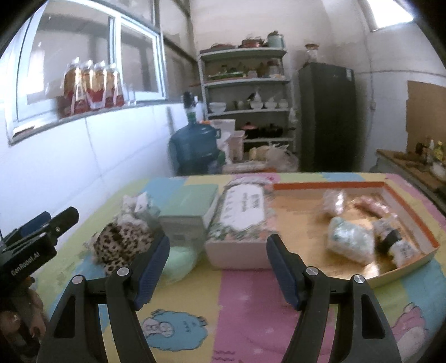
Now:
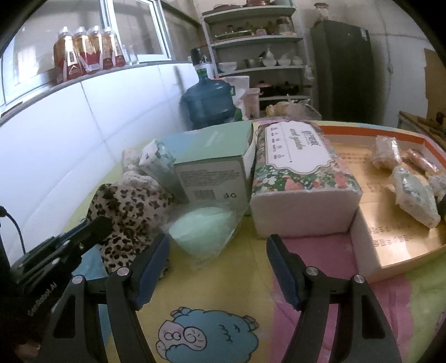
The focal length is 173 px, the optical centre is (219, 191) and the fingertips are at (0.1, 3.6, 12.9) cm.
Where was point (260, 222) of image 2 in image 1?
[212, 259]
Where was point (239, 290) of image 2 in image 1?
[196, 300]
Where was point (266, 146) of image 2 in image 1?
[222, 207]
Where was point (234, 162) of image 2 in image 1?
[197, 220]
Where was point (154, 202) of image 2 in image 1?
[145, 239]
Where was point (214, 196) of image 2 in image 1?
[184, 239]
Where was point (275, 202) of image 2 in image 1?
[219, 247]
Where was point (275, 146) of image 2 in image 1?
[228, 208]
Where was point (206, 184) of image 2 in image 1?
[180, 231]
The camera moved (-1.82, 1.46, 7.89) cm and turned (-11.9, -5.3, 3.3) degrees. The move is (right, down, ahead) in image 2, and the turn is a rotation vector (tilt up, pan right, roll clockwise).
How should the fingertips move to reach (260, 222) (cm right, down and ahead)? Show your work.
Match in image 1: (212, 259)
Lens distortion: too large to triangulate
Estimated depth ≈ 13.0 cm
Right of the camera = (x - centre x) * depth / focal length = (260 - 219) * 13.0 / 173 = 3.1 cm
Down from the camera = (y - centre y) * depth / focal length = (222 - 191) * 13.0 / 173 = 2.3 cm
From the fingertips = (right, down, depth) - fingertips = (3.1, 2.3, 13.0) - (0.1, 3.6, 12.9) = (3.0, -1.3, 0.1) cm
Between the fingers? maybe
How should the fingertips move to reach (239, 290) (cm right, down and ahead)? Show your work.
Match in image 1: (196, 300)
Lens distortion: too large to triangulate
Estimated depth ≈ 11.4 cm
Right of the camera ≈ 1.5 cm
Down from the camera ≈ 7.4 cm
From the fingertips = (right, down, depth) - fingertips = (1.5, 7.4, 11.4) - (0.1, 3.6, 12.9) = (1.4, 3.8, -1.5) cm
Between the fingers? no
